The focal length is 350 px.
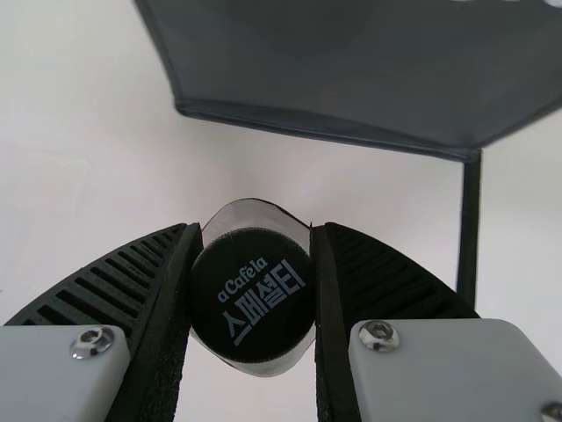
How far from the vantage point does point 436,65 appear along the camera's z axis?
0.20m

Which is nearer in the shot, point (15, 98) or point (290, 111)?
point (290, 111)

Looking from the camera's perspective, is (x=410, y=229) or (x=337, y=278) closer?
(x=337, y=278)

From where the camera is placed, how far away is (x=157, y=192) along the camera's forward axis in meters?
0.31

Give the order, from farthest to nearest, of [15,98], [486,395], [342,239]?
[15,98], [342,239], [486,395]

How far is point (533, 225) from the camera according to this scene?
33.2 centimetres

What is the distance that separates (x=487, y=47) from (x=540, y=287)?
247 millimetres

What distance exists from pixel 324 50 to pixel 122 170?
0.21 metres

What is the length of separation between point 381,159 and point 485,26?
0.17m

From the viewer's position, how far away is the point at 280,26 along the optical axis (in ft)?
0.63

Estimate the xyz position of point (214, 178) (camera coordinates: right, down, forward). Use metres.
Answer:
(-0.061, -0.029, 0.315)

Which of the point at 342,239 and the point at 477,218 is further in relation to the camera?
the point at 477,218

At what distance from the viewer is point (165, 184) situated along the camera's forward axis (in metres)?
0.31

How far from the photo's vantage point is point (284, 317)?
0.305ft

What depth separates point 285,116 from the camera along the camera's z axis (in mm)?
304

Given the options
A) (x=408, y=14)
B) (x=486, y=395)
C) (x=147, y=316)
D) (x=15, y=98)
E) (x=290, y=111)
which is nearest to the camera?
(x=486, y=395)

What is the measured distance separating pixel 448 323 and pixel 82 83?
1.209 ft

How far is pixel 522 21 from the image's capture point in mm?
165

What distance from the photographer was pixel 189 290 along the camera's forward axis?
0.10m

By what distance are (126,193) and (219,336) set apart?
250 millimetres

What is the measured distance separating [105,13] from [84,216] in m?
0.21

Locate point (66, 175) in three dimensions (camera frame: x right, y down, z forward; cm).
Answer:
(-19.2, -3.1, 30.5)

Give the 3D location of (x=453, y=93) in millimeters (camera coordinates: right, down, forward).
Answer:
(117, -80, 233)
